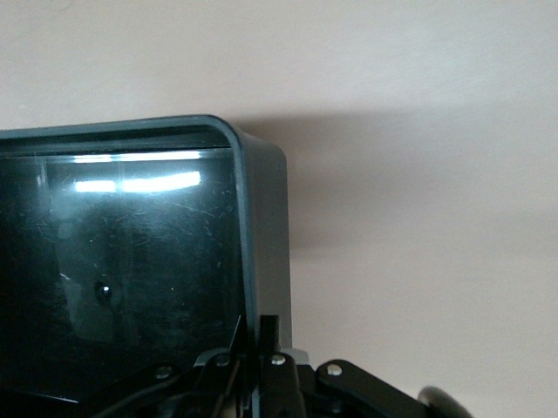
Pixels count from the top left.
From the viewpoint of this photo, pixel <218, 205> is 0.229 meters away.
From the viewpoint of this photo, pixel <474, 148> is 0.247 meters away.
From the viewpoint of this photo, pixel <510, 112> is 0.236 meters away.
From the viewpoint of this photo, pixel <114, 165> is 0.246 meters away.
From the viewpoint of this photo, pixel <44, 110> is 0.306 meters away.
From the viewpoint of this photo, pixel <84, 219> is 0.261 meters away.
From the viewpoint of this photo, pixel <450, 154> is 0.251 meters away.
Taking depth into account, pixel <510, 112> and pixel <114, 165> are 0.286 meters apart.
